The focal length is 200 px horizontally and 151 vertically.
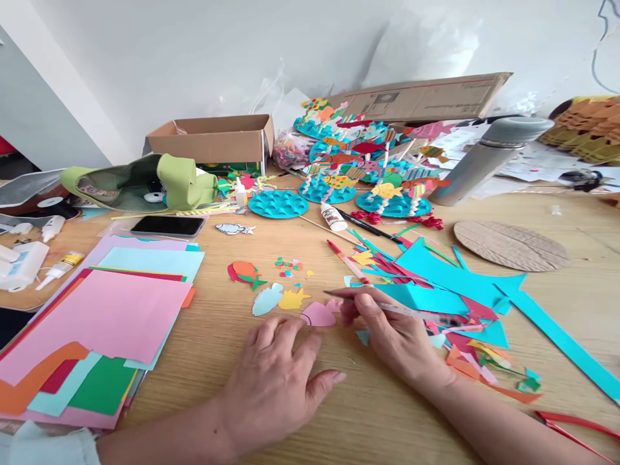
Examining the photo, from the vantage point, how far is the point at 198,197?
368 millimetres

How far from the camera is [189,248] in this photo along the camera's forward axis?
0.359 metres

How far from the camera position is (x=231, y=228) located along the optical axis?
42.8 cm

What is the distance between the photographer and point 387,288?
1.179 feet

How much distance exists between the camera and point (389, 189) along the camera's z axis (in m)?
0.491

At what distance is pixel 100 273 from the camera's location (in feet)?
0.917

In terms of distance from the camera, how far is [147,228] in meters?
0.400

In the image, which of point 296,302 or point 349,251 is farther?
point 349,251

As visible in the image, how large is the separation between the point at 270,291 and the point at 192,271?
0.147 metres

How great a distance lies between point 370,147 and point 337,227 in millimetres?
287

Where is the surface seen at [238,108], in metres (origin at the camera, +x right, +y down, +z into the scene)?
(-0.272, -0.642, 0.739)

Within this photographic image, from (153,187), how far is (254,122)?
16.43 inches

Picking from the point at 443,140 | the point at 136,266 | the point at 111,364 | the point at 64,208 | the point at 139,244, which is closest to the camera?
the point at 111,364

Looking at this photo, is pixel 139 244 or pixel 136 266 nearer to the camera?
pixel 136 266

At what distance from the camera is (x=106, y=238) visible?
0.346 m

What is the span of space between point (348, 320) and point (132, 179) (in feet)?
1.976

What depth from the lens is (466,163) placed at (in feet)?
1.662

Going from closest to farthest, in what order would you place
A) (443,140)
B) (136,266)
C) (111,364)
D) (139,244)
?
(111,364), (136,266), (139,244), (443,140)

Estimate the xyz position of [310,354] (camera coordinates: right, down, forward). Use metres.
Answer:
(-0.001, 0.174, 0.230)

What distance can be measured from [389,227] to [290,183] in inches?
11.90

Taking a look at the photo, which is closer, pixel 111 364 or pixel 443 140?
pixel 111 364

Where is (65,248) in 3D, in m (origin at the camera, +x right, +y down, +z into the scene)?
(-0.572, 0.052, 0.330)

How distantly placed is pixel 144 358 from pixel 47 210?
0.606m
